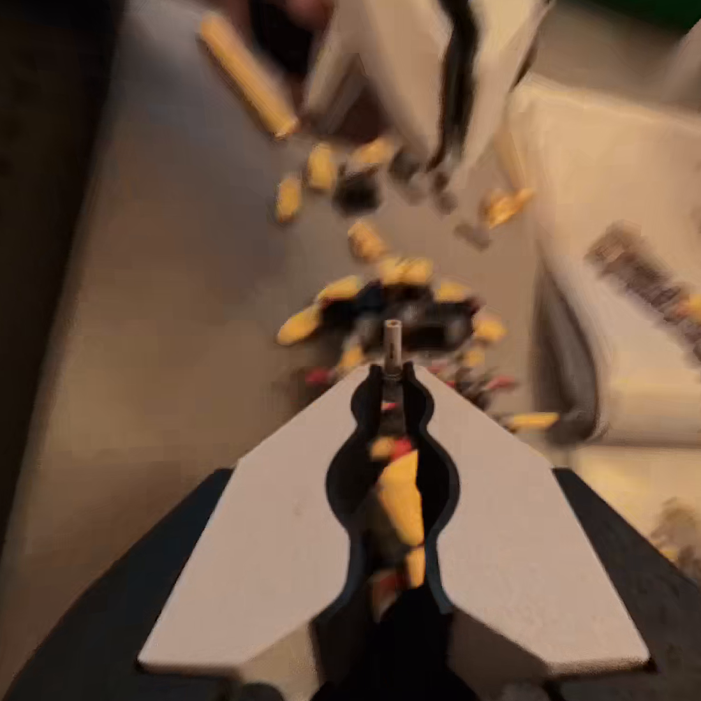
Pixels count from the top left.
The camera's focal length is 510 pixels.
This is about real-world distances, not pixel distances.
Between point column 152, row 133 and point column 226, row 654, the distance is 0.31 m.
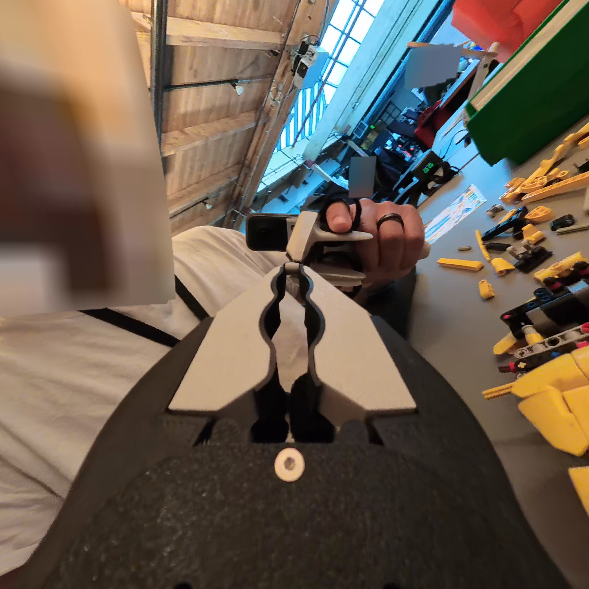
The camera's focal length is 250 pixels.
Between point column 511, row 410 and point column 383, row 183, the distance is 3.42 m.
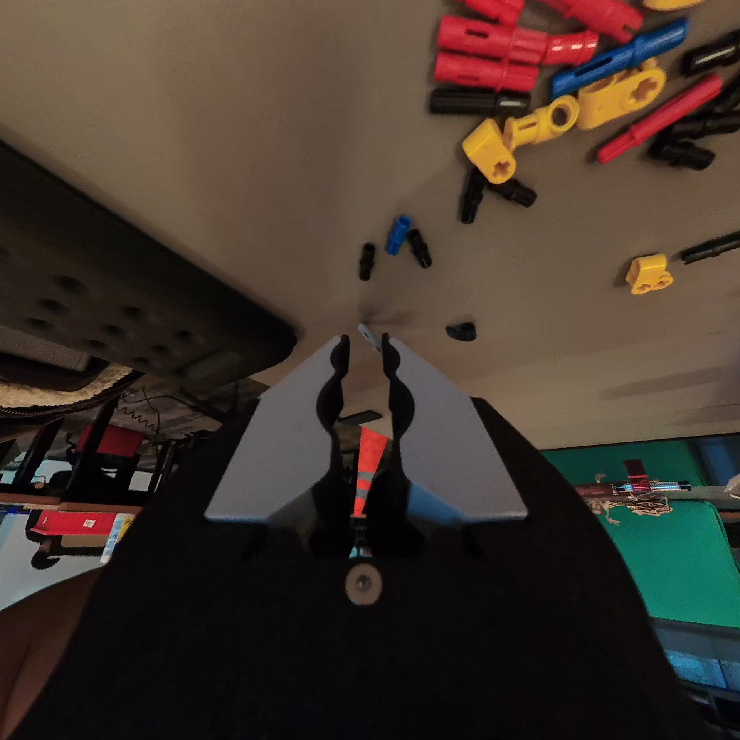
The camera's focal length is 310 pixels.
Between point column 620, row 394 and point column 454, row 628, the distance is 0.26 m.
